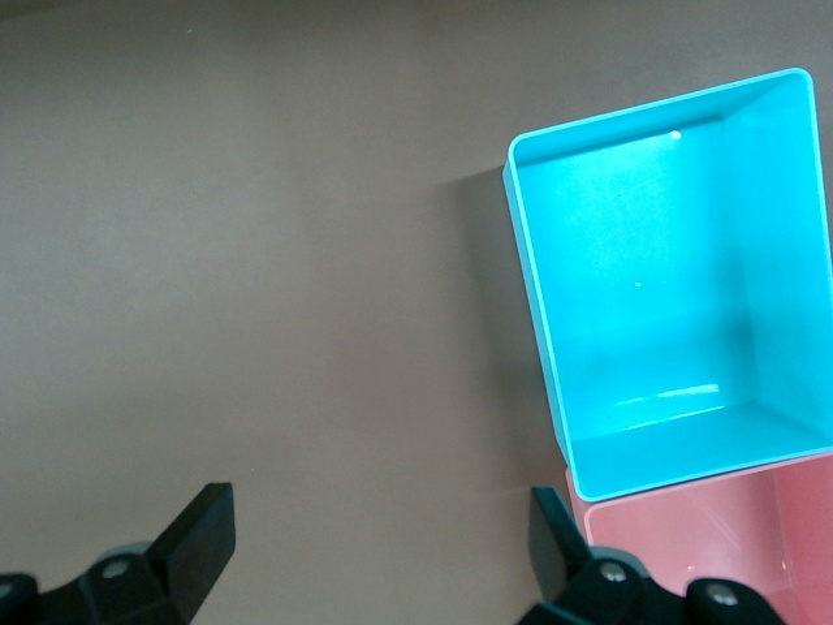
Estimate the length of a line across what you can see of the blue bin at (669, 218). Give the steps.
True span ≈ 32.2 cm
Edge pixels: (652, 103), (727, 470)
Span in the image = √((727 - 652)² + (470 - 103)²) = 375 px
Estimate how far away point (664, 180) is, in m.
0.499
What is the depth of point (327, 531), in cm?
56.0
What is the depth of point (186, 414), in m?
0.540
